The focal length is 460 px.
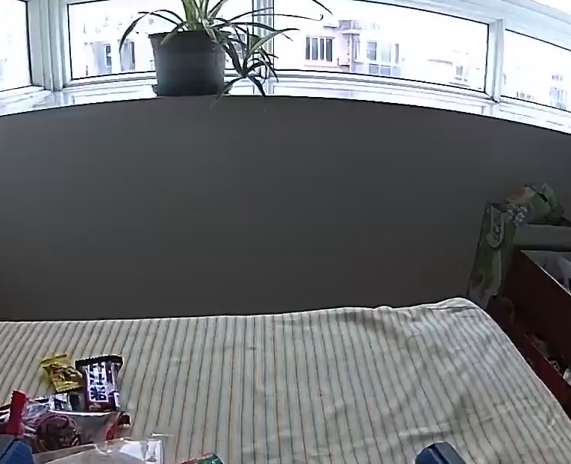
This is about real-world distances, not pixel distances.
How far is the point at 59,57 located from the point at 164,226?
0.919 m

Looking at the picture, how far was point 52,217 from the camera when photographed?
31.42 inches

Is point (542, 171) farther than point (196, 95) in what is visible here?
Yes

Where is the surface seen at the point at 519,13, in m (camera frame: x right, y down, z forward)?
(0.933, -0.890, 1.493)

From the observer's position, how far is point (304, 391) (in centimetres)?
35.7

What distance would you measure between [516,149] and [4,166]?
1028 mm

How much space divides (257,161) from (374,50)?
3.155 feet

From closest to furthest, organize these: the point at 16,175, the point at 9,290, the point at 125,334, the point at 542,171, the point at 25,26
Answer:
the point at 125,334 < the point at 16,175 < the point at 9,290 < the point at 542,171 < the point at 25,26

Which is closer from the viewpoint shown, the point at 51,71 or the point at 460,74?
the point at 51,71

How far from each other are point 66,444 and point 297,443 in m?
0.163

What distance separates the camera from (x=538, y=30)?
1532 millimetres

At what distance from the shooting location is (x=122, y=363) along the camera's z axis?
36.2 cm

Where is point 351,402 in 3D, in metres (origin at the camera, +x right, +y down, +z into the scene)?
(0.056, 0.133, 0.347)

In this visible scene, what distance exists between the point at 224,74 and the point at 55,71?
864mm

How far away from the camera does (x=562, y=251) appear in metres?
0.856

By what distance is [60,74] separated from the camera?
1349 millimetres

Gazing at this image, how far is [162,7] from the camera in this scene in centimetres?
138.7

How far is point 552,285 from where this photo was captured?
717 millimetres

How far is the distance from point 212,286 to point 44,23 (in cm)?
110.1

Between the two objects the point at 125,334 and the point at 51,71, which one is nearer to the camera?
the point at 125,334

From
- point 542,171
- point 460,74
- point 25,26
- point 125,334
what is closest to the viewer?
point 125,334

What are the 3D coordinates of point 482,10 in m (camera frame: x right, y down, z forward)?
(0.761, -0.858, 1.487)

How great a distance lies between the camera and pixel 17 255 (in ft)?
2.656
